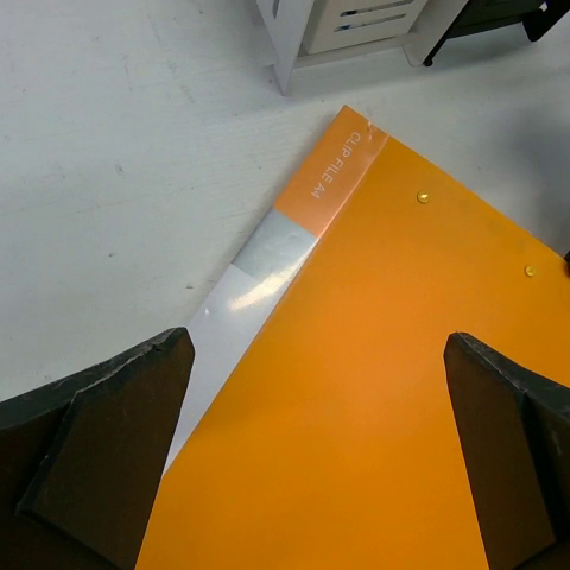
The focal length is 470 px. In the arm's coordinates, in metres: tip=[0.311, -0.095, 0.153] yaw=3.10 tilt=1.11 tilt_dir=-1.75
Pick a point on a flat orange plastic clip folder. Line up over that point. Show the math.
Flat orange plastic clip folder: at (390, 393)
Where the gripper would land: (268, 361)
Error right in the image: about 0.074 m
Error up in the image: about -0.019 m
Image right, in the arm's axes = (cos(yaw), sin(yaw)) = (cos(3.10), sin(3.10)) = (-0.999, 0.042)
Image up, in the arm's axes = (-sin(yaw), cos(yaw)) = (-0.042, -0.999)
Move = error right * image right + error up * image up = 0.074 * (-0.999, 0.042) + (-0.019) * (-0.042, -0.999) = (-0.073, 0.022) m
New position = tip + move = (0.311, -0.095) + (-0.073, 0.022) = (0.238, -0.073) m
Length of the move = sqrt((-0.073)^2 + 0.022^2) = 0.076 m
Lined up before moving (within 0.02 m)? 0.076 >= 0.02, so no
